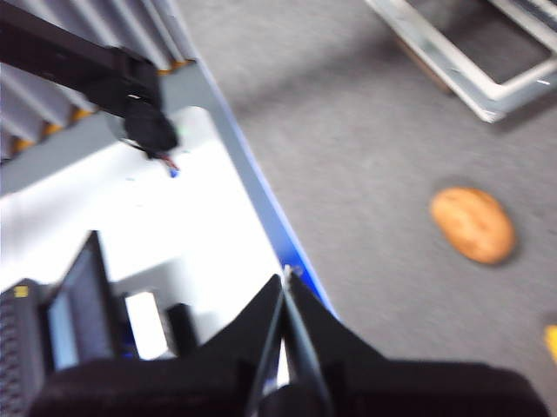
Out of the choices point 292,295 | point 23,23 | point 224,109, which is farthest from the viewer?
point 224,109

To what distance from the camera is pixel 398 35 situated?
0.601m

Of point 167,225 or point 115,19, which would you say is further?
point 115,19

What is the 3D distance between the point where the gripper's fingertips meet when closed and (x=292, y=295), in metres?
0.024

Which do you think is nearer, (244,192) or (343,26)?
(244,192)

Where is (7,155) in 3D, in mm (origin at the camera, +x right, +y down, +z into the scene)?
(-1186, -219, 1679)

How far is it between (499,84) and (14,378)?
701 millimetres

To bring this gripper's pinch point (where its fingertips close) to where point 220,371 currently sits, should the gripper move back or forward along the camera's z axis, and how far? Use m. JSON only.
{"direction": "back", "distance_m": 0.078}

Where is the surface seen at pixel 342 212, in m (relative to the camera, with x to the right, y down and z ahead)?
(0.073, 0.007, 0.498)

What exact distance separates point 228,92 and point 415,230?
356 mm

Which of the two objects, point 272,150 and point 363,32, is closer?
point 272,150

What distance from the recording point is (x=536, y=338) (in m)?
0.400

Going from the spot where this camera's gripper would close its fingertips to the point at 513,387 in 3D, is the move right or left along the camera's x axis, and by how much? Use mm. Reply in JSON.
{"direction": "right", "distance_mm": 32}

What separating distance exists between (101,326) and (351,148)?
1.194 feet

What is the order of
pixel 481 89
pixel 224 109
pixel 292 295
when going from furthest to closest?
1. pixel 224 109
2. pixel 481 89
3. pixel 292 295

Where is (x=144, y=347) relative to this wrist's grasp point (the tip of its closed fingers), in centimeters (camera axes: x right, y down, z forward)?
(-12.5, 10.0, 21.9)

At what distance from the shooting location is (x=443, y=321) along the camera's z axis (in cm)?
42.3

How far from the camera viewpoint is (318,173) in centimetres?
52.8

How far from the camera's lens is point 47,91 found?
5.288 feet

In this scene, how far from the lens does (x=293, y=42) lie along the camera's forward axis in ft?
2.087

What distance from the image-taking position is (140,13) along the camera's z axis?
59.92 inches

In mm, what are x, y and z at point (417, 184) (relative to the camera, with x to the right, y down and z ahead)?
(166, -28, 494)

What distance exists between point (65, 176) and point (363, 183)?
0.453 metres

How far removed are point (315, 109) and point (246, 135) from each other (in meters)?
0.108

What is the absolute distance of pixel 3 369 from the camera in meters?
0.450

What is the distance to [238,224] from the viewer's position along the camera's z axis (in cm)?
51.8

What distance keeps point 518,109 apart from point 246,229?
1.265 ft
